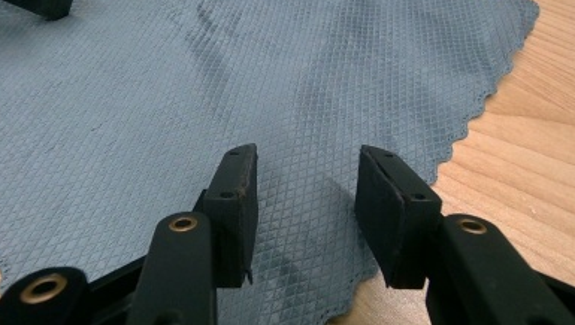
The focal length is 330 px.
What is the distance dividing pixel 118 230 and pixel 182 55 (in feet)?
0.272

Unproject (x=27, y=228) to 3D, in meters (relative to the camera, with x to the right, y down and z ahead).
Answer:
(-0.086, 0.022, 0.105)

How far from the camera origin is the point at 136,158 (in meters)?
0.119

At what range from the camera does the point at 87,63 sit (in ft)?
0.470

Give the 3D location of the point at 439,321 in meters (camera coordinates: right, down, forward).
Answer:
(0.030, 0.031, 0.064)

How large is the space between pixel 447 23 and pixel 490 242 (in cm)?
13.9

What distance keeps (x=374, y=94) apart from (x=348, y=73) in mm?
15

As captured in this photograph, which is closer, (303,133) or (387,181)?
(387,181)

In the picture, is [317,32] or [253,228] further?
[317,32]

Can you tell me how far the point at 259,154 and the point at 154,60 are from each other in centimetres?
7.0

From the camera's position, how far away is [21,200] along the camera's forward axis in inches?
4.32

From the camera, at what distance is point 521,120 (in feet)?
0.435

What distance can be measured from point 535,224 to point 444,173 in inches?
1.28

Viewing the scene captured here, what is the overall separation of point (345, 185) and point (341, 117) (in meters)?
0.031

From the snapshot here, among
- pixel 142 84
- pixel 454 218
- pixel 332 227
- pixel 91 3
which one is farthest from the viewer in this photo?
pixel 91 3

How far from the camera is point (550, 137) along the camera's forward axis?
12.8 cm

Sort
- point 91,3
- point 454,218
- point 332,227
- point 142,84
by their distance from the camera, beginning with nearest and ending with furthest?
point 454,218 → point 332,227 → point 142,84 → point 91,3

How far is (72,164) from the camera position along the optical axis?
0.117 metres

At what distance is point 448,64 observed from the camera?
0.485ft

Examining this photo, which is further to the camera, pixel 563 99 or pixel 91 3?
pixel 91 3

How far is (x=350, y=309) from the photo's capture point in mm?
95

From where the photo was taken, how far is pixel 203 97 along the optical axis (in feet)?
0.441

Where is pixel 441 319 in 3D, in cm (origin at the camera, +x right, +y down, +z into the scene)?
(3.0, 3.1, 6.3)
